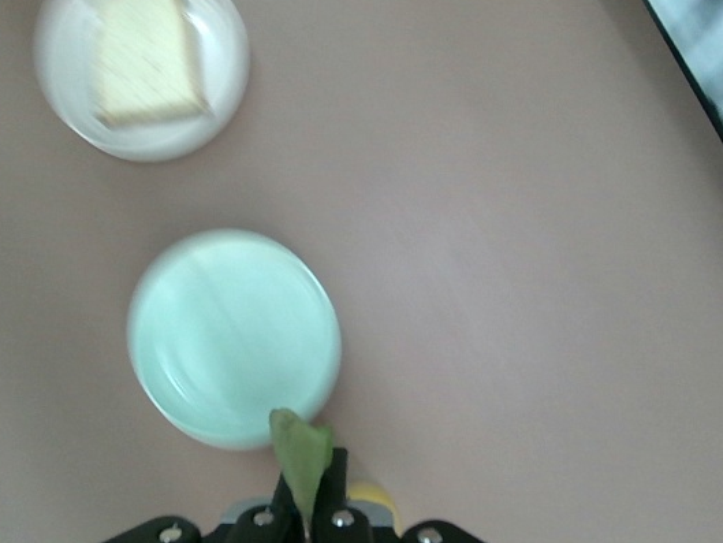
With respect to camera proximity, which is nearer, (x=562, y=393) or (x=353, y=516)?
(x=353, y=516)

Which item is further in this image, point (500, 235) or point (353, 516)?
point (500, 235)

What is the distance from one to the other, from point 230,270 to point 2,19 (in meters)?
0.359

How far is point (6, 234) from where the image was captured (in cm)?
54.1

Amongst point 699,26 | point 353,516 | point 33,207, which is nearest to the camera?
point 353,516

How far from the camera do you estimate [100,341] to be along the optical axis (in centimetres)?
53.3

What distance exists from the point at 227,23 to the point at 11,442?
479 mm

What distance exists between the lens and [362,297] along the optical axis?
52.4 centimetres

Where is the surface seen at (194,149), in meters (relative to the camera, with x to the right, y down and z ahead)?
(-0.169, -0.123, 0.536)

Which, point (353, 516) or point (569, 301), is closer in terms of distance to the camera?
point (353, 516)

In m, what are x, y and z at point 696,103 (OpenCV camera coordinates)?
(0.325, -0.163, 0.519)

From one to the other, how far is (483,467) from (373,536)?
0.436 metres

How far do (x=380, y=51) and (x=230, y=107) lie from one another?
160 millimetres

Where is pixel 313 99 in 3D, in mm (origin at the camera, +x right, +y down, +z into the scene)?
(-48, -172, 534)

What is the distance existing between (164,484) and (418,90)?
47.1cm

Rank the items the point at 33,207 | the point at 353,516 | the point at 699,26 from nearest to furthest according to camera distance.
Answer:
the point at 353,516, the point at 699,26, the point at 33,207

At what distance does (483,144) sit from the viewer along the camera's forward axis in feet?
1.724

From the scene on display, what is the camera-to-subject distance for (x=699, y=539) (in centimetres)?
50.2

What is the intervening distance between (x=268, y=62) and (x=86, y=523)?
50.5cm

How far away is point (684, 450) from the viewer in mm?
506

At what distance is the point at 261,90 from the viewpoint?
536mm

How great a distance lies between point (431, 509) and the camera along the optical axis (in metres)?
0.513

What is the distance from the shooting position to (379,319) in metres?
0.523
